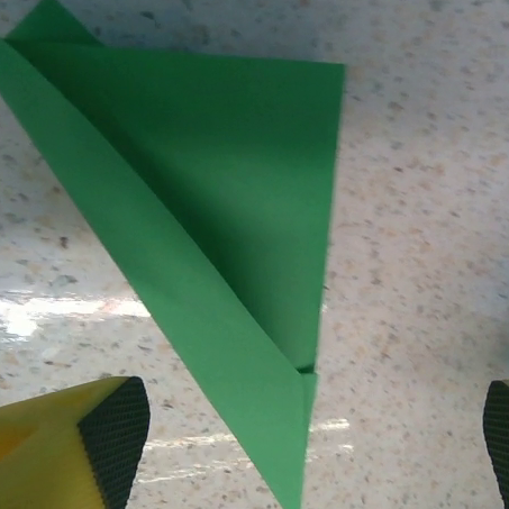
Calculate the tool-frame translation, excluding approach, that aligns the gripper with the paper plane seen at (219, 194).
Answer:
The in-plane displacement from the gripper axis to the paper plane seen at (219, 194) amounts to 2.9 cm to the left and 2.6 cm up.
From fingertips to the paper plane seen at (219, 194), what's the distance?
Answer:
Around 6.5 cm to the paper plane seen at (219, 194).
